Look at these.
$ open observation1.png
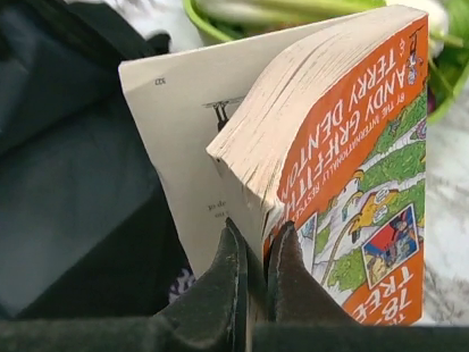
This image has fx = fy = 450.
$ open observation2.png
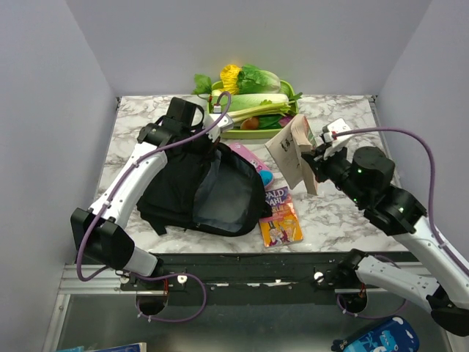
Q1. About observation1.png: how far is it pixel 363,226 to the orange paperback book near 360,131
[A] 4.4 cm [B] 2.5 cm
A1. A

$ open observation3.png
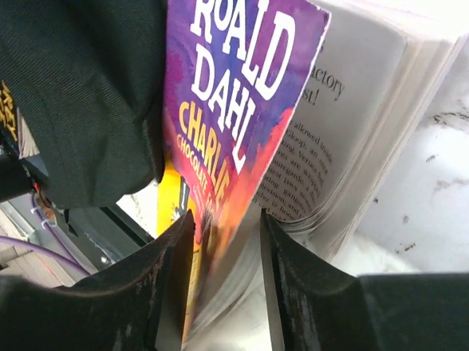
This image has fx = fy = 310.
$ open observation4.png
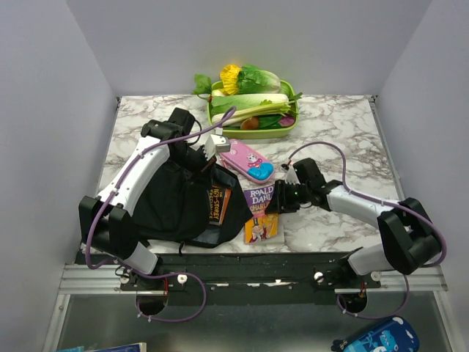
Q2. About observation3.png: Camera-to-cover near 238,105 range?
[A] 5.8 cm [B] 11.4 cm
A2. B

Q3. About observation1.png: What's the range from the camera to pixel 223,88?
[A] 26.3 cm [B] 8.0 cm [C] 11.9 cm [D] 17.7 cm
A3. D

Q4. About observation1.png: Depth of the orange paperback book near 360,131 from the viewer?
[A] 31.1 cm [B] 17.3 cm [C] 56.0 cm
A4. B

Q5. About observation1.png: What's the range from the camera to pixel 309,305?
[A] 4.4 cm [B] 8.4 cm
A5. B

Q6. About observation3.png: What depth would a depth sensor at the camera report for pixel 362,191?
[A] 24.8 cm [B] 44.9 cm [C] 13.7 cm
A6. C

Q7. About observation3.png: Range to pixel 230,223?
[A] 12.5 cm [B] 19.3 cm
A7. A

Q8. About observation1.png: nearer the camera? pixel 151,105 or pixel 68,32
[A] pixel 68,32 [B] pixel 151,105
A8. B

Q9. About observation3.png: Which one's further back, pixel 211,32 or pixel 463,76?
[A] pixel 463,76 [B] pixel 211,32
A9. B

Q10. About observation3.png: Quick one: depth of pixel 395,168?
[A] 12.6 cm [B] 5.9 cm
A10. A

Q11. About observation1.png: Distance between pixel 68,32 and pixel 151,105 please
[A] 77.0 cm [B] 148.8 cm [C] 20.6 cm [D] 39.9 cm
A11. C

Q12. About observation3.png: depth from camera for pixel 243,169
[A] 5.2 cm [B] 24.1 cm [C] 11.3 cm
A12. C

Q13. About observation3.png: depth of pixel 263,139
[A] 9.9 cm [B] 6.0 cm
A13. A

